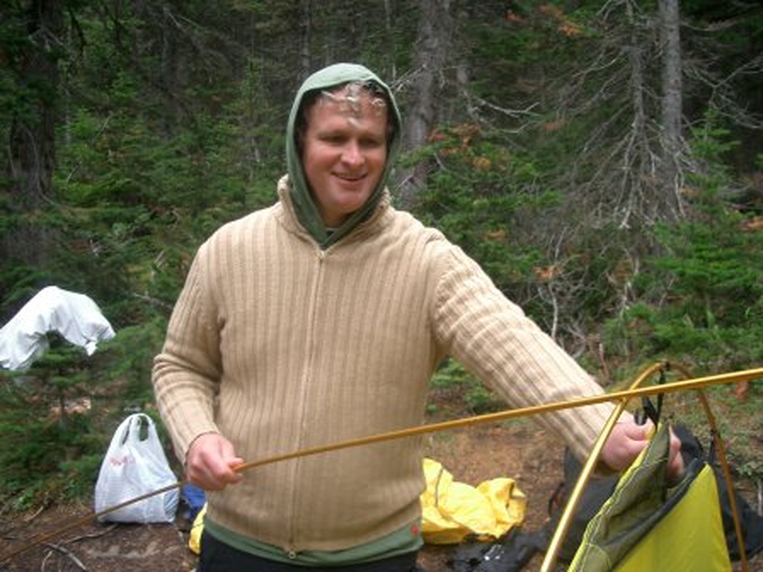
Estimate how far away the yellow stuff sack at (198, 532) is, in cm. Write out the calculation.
Edge pixels: (204, 503), (196, 555)
Physical size ~ 29.3 cm
Size in the image = sqrt((204 - 196)**2 + (555 - 503)**2) = 53 px
Focal length ~ 810 px
Distance = focal length * physical size / size in the image = 810 * 29.3 / 53 = 447.8 cm
